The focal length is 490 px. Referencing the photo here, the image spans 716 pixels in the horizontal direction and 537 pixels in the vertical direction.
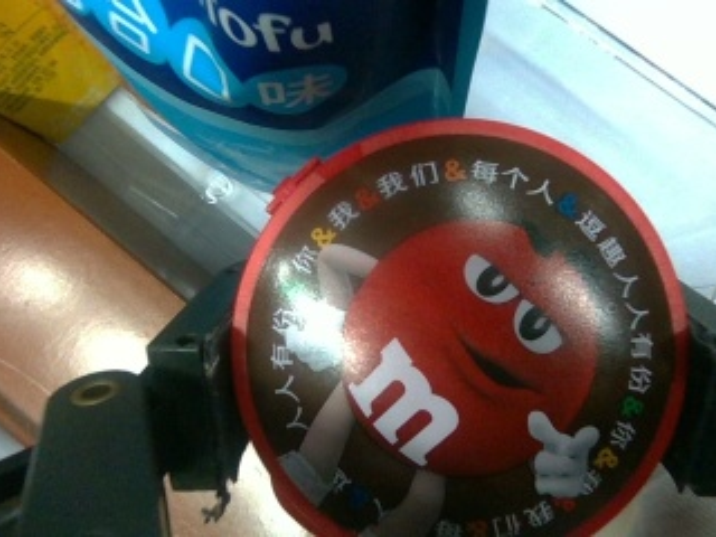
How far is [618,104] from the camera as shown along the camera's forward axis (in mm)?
180

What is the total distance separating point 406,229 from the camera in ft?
0.21

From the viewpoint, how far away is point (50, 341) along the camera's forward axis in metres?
0.12

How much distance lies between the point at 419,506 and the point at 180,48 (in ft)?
0.24

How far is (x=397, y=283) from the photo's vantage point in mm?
65

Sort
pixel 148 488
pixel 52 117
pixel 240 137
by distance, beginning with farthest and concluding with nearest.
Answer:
pixel 52 117
pixel 240 137
pixel 148 488

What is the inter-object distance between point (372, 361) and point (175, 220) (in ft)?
0.45

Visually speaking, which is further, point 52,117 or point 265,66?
point 52,117

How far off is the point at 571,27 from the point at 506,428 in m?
0.18

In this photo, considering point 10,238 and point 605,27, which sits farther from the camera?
point 605,27

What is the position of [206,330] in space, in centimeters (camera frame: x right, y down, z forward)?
(-2.2, 0.9, 7.1)

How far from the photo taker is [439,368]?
0.06 m

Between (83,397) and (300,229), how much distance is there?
3.6cm

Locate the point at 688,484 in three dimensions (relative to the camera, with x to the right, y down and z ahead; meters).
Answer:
(0.046, 0.030, 0.065)

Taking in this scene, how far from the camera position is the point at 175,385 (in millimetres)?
68

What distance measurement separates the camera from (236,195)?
0.18m

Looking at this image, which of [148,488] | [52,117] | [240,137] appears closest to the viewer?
[148,488]

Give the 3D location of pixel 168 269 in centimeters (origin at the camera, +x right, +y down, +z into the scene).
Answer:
(-4.8, 0.0, 12.8)

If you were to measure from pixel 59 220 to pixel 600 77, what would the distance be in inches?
7.37

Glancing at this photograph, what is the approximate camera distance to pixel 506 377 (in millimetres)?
63

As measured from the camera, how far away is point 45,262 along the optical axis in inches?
4.67
